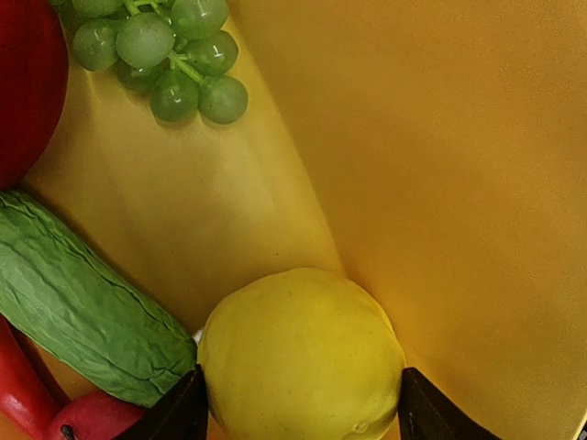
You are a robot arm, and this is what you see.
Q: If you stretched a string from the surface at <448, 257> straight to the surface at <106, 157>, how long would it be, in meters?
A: Best guess: 0.120 m.
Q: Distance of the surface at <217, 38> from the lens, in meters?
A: Maybe 0.091 m.
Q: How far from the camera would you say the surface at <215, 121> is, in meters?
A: Roughly 0.107 m.
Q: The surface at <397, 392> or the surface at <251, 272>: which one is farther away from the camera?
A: The farther one is the surface at <251, 272>.
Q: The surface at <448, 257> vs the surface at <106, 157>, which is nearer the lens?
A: The surface at <448, 257> is nearer.
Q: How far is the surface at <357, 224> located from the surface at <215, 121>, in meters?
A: Roughly 0.063 m.
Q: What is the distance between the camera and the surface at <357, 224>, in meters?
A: Roughly 0.100 m from the viewpoint.
